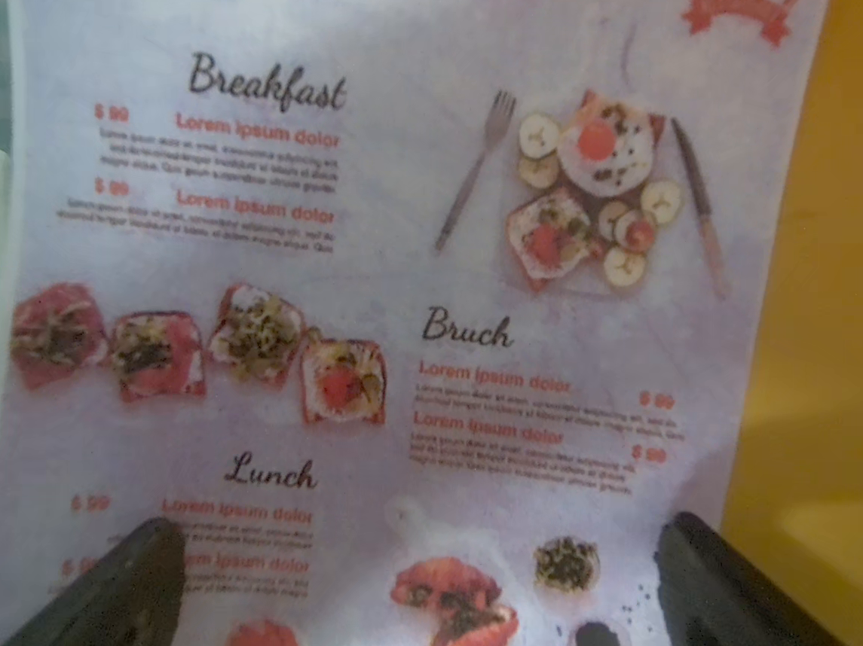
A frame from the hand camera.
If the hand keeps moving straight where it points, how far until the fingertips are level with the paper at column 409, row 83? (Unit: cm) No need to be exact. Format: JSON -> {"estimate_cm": 3}
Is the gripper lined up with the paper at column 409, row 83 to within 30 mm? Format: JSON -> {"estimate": false}
